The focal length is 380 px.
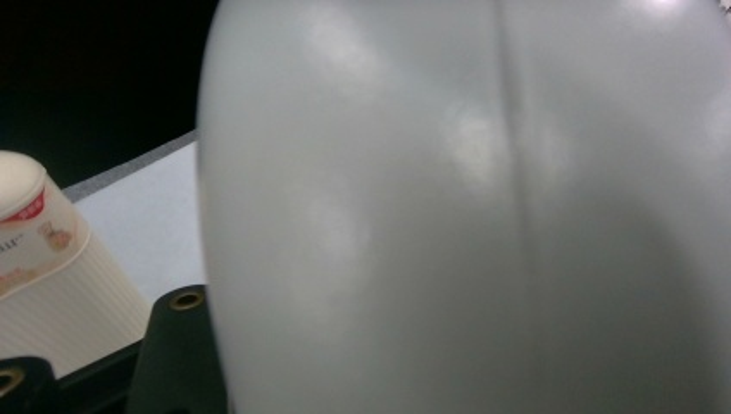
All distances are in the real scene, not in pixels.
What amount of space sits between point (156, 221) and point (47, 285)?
0.595 feet

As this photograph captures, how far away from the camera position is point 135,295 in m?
0.303

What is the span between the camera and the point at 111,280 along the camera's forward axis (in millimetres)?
271

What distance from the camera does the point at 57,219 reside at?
219mm

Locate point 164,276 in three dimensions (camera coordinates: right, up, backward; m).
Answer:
(-0.192, -0.068, -0.359)

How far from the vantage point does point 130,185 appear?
0.443 meters

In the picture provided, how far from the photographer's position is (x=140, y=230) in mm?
396

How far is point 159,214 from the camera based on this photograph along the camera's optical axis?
0.412 metres

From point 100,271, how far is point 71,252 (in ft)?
0.106

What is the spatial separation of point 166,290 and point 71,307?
0.099 m

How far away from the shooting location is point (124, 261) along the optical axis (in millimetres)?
369

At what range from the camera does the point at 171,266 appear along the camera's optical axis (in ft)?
1.203

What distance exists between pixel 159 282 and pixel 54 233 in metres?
0.147

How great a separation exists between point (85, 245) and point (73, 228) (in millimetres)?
16

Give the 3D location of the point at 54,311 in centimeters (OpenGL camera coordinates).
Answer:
(-20.3, -6.9, -24.3)

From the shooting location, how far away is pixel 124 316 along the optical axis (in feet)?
0.954

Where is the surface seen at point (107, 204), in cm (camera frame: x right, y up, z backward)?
(-29.1, 0.2, -42.1)

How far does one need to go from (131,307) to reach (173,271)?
2.66 inches
